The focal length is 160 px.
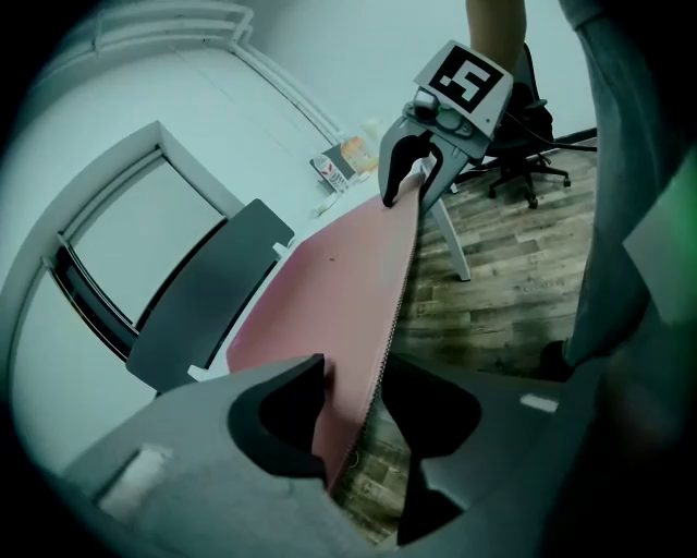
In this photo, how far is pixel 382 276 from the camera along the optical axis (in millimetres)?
125

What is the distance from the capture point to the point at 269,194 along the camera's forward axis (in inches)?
28.67

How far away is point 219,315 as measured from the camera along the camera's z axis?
1.507ft

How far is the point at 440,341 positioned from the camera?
0.723 meters

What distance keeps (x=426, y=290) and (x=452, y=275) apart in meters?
0.186

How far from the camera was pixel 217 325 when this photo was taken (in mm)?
449

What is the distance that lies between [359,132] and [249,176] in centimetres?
120.9

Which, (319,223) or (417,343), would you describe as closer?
(319,223)

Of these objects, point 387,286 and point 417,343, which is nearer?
point 387,286

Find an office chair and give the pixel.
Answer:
(533, 164)

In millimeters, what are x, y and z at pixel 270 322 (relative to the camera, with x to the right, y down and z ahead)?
(-109, 64, 207)

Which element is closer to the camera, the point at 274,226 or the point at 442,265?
the point at 274,226

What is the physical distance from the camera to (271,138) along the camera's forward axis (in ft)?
2.591

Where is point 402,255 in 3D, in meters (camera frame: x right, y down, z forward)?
(0.041, -0.016, 0.126)

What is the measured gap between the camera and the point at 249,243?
0.568 m

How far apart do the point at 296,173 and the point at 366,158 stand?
1.782 feet

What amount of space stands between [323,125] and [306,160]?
1.701 feet

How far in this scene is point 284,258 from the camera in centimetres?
58.9
